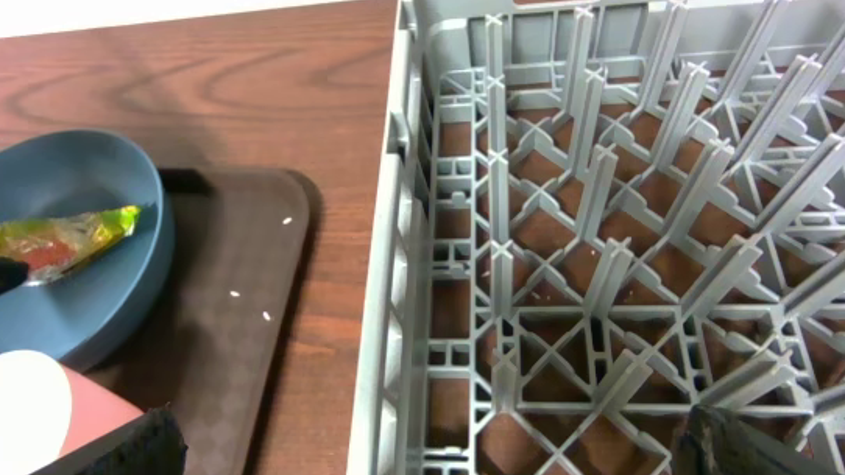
Prompt: Which half, top or bottom, does the yellow-green wrapper occupy after the frame is given a three-quarter turn anticlockwise?
Response: top

Prompt: To tap the yellow-green wrapper on the edge farthest from the gripper, which edge should the gripper aim for, left or right as seen by the camera?
Response: left

